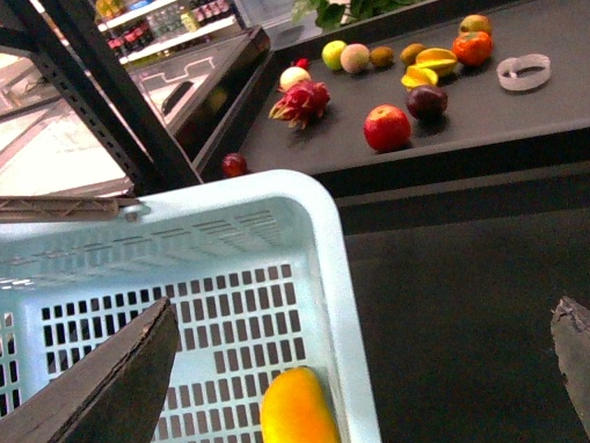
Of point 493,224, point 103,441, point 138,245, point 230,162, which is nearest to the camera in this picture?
point 103,441

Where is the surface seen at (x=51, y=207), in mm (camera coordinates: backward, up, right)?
(-255, 8, -132)

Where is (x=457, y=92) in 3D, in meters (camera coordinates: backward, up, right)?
(-1.001, 0.288, 0.362)

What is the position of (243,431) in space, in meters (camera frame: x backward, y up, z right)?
(-0.466, -0.208, -0.050)

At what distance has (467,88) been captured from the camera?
3.262ft

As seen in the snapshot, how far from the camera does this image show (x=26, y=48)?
27.38 inches

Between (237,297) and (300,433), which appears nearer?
(300,433)

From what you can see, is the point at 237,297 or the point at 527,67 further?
the point at 527,67

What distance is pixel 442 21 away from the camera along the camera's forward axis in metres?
1.277

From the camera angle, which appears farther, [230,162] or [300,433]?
[230,162]

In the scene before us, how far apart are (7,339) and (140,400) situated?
0.490 metres

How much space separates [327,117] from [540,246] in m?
0.658

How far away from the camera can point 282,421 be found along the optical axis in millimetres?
400

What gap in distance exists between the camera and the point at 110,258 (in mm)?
394

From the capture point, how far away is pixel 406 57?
1.153m

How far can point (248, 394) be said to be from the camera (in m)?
0.471

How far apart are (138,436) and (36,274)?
0.396 metres

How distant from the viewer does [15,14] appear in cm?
66.8

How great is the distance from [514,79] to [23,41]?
2.921 feet

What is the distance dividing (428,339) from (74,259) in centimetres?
44.1

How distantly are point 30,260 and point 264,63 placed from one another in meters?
1.204

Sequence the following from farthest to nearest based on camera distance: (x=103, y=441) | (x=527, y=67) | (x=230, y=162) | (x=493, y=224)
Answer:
(x=230, y=162), (x=527, y=67), (x=493, y=224), (x=103, y=441)

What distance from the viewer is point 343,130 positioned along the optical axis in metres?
1.077
